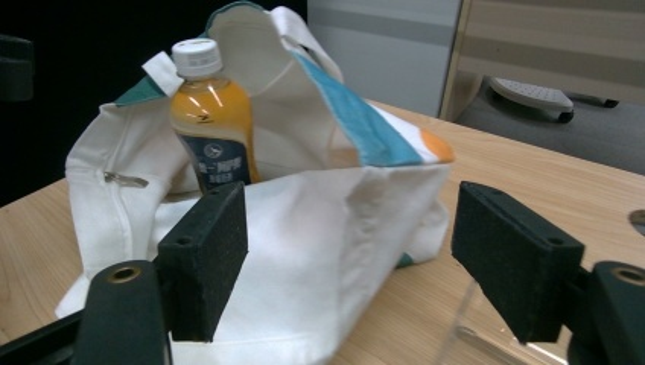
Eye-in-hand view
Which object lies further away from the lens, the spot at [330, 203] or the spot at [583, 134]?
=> the spot at [583, 134]
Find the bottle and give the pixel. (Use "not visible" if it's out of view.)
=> [212, 128]
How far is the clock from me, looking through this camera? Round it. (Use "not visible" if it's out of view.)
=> not visible
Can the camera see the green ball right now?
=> no
